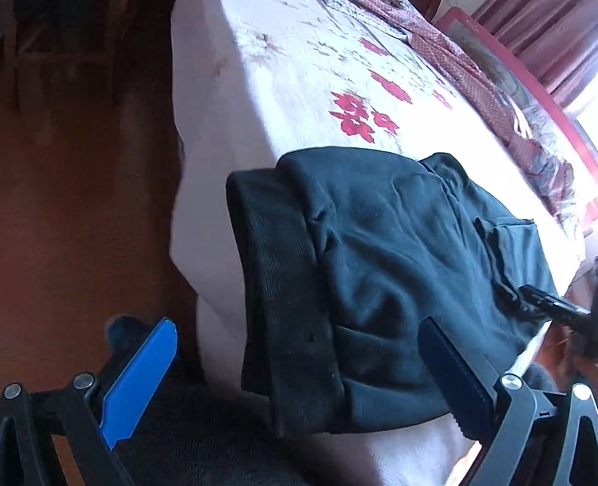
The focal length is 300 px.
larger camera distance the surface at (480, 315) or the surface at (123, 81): the surface at (123, 81)
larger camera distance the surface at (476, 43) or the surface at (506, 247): the surface at (476, 43)
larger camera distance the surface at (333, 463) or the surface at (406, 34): the surface at (406, 34)
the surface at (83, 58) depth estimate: 22.3 inches
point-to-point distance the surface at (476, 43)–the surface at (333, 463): 91.9 inches
